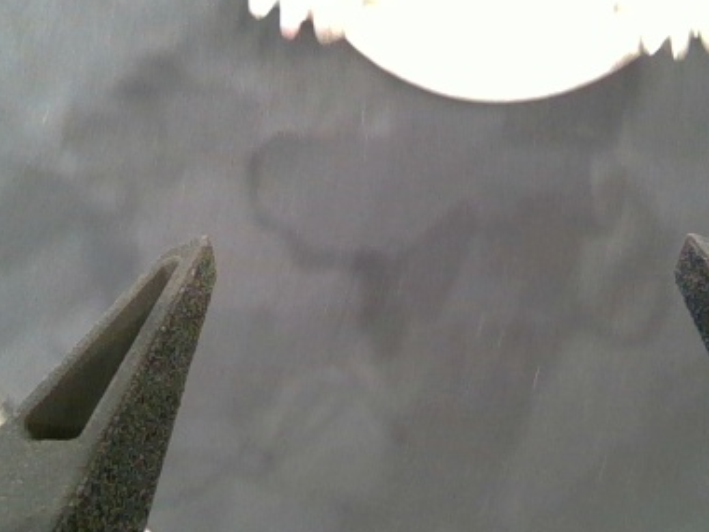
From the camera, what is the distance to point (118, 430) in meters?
0.082

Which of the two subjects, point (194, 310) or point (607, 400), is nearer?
point (194, 310)

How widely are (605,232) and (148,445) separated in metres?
0.183

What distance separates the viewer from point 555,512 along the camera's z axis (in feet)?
0.947

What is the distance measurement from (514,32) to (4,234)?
0.694 ft

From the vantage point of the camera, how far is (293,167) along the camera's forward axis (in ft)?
0.740

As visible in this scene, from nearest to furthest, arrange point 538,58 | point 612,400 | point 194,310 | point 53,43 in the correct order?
point 194,310
point 538,58
point 53,43
point 612,400

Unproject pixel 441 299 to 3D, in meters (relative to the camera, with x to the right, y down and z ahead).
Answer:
(0.035, 0.014, 0.242)

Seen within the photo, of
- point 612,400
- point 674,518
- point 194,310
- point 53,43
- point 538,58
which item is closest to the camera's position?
point 194,310

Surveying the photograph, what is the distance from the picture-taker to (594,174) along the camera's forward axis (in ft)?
0.696

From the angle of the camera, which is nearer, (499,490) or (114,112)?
(114,112)

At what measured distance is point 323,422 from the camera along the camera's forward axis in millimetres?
280

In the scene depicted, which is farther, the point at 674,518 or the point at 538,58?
the point at 674,518

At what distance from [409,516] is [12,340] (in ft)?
0.672

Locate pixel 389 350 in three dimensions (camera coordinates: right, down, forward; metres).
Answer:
(0.015, 0.036, 0.257)

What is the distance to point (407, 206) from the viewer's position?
0.227 m

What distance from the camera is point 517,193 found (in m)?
0.219

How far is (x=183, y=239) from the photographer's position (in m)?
0.245

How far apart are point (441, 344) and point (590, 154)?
0.315ft

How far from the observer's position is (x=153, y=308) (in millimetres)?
104

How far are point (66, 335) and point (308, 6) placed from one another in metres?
0.183

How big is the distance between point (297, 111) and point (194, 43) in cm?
4.0

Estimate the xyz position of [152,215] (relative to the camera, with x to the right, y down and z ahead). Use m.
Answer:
(-0.078, -0.019, 0.242)
